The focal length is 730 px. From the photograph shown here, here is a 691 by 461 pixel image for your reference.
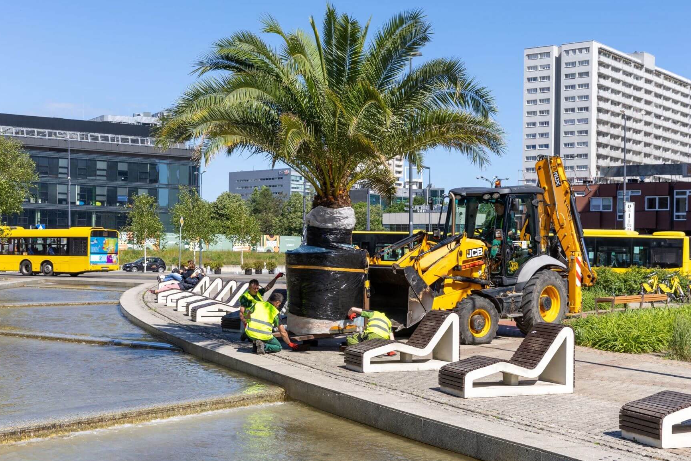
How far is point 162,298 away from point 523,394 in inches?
623

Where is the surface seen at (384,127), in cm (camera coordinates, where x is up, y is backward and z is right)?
(187, -1332, 71)

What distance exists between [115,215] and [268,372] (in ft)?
241

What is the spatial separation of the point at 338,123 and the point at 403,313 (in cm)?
373

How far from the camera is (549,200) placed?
16.5 m

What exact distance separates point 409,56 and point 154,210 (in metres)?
57.1

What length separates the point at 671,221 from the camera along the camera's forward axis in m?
59.3

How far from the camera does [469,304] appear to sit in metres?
13.7

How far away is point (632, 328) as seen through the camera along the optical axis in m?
14.1

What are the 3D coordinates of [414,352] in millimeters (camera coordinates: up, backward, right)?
(-1712, -10328, 970)

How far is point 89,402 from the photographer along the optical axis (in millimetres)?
8750

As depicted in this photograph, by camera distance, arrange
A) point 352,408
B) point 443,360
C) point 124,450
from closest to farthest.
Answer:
point 124,450 < point 352,408 < point 443,360

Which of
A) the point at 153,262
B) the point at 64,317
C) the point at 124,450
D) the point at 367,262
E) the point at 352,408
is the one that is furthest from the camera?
the point at 153,262

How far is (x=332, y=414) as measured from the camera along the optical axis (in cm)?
875

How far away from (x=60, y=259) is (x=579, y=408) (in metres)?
41.5

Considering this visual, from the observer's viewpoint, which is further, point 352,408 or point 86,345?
point 86,345

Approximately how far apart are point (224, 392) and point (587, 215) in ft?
198

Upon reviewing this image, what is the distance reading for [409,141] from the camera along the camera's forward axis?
45.7 feet

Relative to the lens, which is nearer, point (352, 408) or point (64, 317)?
point (352, 408)

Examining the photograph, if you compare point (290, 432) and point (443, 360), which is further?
point (443, 360)

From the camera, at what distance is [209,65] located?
48.7 ft

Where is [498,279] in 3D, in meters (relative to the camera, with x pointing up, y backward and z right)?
(-0.99, -14.96, 3.11)

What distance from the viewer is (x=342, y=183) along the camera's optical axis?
13.5 meters
